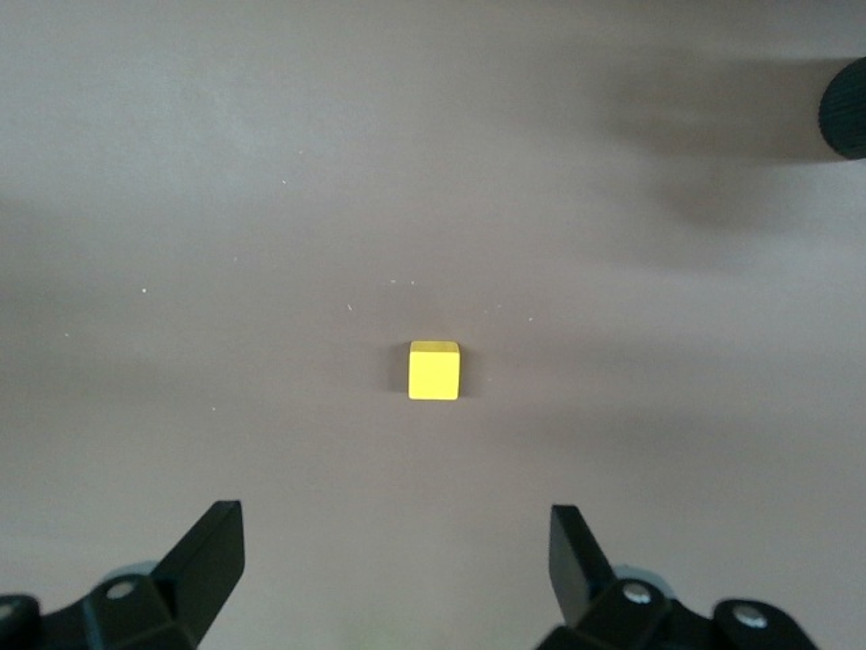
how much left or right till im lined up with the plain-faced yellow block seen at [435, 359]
Right by 1.3 cm.

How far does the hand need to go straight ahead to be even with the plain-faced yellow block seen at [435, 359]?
Around 35.5 cm.

